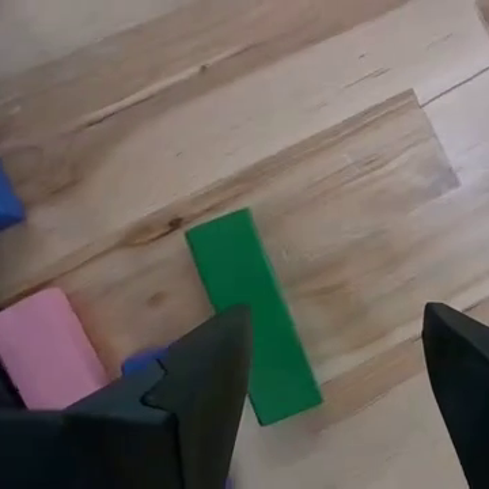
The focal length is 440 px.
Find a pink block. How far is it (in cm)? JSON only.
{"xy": [46, 353], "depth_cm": 16.1}
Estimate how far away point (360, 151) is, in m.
0.181
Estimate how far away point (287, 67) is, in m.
0.180
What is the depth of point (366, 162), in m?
0.181
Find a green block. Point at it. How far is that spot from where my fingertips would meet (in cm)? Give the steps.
Where the fingertips would meet: pixel (342, 325), depth ≈ 11.0 cm
Green block: pixel (234, 266), depth ≈ 16.6 cm
Forward = object depth − fingertip depth = 16.6 − 11.0 = 5.6 cm
Right of the fingertips ≈ -3.6 cm
Down from the fingertips ≈ -1.2 cm
Total distance = √(forward² + right² + down²) = √(5.6² + (-3.6)² + (-1.2)²) = 6.8 cm
